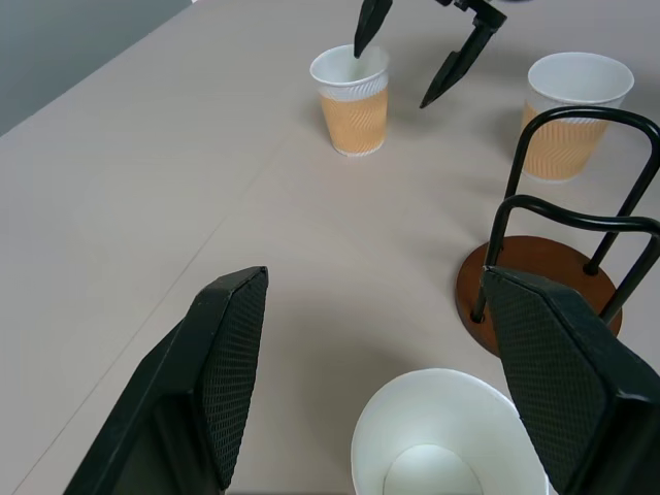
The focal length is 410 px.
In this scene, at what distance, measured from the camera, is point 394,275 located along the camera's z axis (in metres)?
0.31

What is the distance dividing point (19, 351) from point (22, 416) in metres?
0.06

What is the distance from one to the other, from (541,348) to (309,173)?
13.48 inches

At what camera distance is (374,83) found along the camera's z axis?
13.66 inches

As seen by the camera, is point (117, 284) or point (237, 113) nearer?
point (117, 284)

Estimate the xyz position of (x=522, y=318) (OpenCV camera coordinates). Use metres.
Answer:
(0.039, 0.014, 0.083)

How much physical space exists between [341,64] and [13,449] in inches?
15.60

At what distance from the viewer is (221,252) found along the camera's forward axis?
35.0cm

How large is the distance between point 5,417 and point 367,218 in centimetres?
30.9

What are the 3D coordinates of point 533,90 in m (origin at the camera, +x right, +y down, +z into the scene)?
(0.154, -0.121, 0.306)

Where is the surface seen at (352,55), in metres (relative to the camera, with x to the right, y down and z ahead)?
(0.020, -0.181, 0.376)

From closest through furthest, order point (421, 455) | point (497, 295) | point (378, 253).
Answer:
1. point (497, 295)
2. point (421, 455)
3. point (378, 253)

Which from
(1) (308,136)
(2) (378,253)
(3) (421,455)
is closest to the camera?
(3) (421,455)

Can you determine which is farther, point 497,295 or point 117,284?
point 117,284

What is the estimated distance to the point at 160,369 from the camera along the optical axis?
2.49 inches

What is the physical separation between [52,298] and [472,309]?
1.128 ft

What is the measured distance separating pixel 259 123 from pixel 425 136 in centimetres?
18.8

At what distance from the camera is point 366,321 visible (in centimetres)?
28.7

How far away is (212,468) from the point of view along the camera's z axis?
67 millimetres

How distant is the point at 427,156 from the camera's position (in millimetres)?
388

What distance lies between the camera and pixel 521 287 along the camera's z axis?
84 millimetres

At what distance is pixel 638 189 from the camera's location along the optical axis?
0.22 m

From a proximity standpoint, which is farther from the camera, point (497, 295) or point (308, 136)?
point (308, 136)
